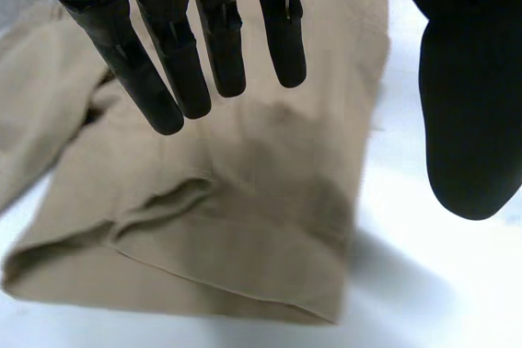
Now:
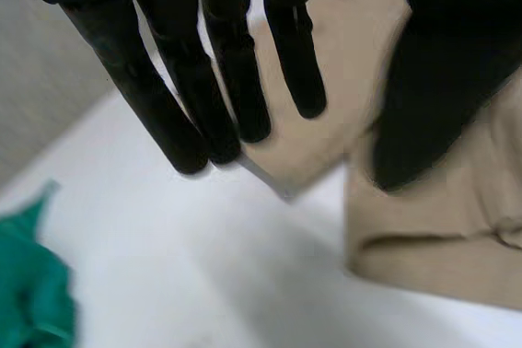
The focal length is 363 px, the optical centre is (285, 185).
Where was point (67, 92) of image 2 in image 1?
out of view
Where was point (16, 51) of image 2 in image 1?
out of view
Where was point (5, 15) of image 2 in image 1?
out of view
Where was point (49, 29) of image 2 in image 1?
out of view
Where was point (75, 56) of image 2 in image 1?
out of view
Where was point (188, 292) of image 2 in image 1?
out of view
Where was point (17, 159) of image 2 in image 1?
out of view
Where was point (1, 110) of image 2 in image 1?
out of view
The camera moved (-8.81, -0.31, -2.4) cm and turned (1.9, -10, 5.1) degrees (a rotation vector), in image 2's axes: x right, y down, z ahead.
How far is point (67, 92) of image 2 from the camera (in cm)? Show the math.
Same point in image 1: out of view, so can't triangulate
Depth ≈ 63.5 cm
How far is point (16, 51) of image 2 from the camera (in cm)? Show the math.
Same point in image 1: out of view, so can't triangulate
Depth ≈ 57.2 cm
